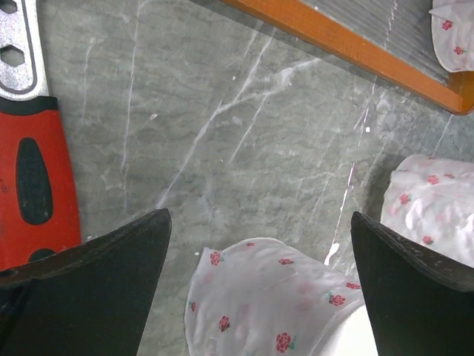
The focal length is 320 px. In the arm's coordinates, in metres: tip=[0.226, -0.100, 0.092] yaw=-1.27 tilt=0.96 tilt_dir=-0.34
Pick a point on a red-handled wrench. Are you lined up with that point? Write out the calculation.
Red-handled wrench: pixel (27, 170)
Spot straight below the gripper: (181, 189)
Gap right in the picture: about -0.081 m
Gap up in the picture: about 0.021 m
Picture right, in the arm's axes = (cos(yaw), sin(yaw)) = (cos(-1.27), sin(-1.27)) = (0.296, -0.955)
Picture up, in the arm's axes = (-sin(yaw), cos(yaw)) = (0.955, 0.296)
Move = gap right * picture right + gap up * picture up = -0.081 * (0.296, -0.955) + 0.021 * (0.955, 0.296) = (-0.004, 0.084) m
Target = tip + move = (0.226, -0.100) + (-0.004, 0.084) = (0.222, -0.016) m
Length of the move = sqrt((-0.004)^2 + 0.084^2) = 0.084 m
Lined up (within 0.02 m)? 0.084 >= 0.02, so no
